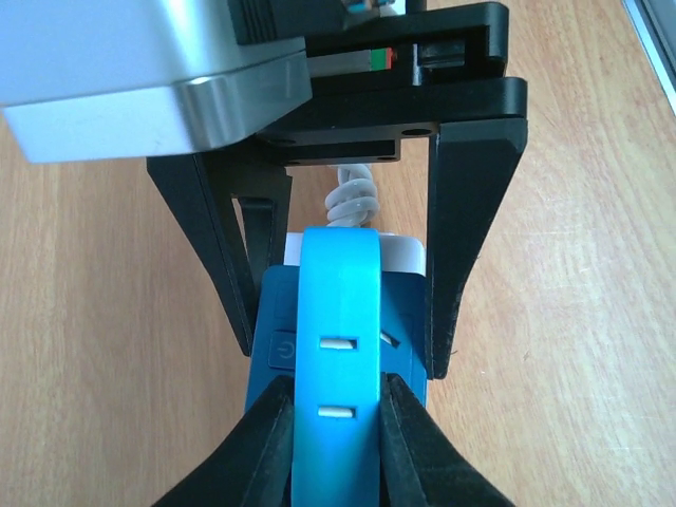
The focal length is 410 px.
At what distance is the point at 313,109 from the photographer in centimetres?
10.7

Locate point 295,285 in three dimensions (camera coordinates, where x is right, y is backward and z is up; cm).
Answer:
(-1.3, -14.2, -1.2)

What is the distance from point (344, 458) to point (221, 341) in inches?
6.86

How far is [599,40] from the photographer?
0.250 m

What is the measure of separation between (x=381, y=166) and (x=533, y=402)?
15.2 centimetres

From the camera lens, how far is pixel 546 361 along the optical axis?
8.11 inches

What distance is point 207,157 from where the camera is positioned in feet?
0.398

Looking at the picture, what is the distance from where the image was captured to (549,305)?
21.3 centimetres

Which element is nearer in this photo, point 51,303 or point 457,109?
point 457,109

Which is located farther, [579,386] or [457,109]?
[579,386]

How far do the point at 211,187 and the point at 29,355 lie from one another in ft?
0.709

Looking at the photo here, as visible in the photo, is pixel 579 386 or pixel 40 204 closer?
pixel 579 386

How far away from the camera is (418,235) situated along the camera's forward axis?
23.5 cm

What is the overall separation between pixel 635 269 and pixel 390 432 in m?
0.205

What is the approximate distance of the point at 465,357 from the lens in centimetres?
21.3

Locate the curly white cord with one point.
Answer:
(354, 195)

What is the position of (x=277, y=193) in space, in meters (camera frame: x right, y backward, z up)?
(-0.023, -0.169, 0.023)

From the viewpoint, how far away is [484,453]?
0.654 feet

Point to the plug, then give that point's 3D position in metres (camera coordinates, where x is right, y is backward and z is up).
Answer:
(336, 358), at (0.000, -0.079, -0.021)
